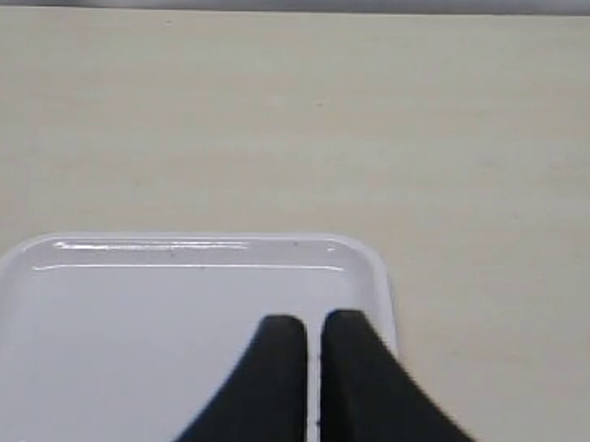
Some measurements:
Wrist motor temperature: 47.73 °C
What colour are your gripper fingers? Black
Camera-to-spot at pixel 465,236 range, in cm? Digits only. 45.4
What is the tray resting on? A table surface
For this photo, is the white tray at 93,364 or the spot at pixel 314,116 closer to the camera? white tray at 93,364
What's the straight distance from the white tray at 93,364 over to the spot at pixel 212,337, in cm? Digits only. 5.7
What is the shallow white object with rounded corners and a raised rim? A tray
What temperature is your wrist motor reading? My wrist motor reads 47.73 °C.
